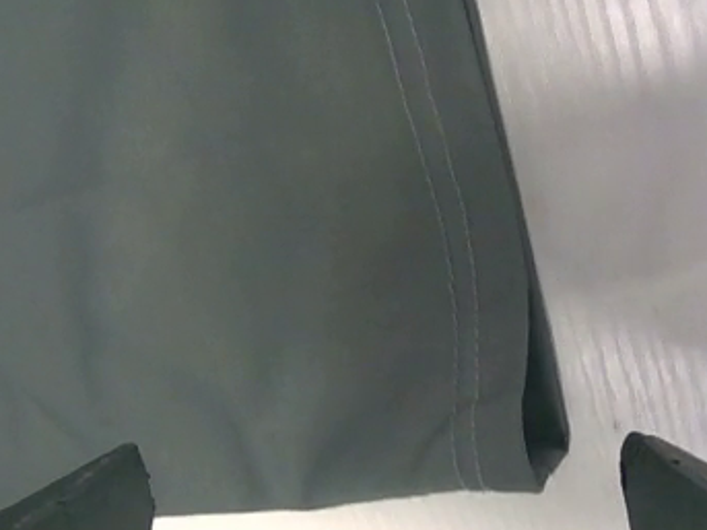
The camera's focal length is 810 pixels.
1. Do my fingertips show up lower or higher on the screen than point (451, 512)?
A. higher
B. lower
A. higher
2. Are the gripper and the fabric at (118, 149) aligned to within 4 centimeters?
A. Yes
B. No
B. No
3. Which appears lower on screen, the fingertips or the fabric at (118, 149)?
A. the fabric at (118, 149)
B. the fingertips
B. the fingertips
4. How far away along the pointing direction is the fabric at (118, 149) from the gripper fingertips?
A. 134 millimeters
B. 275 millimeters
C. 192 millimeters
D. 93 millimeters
D. 93 millimeters
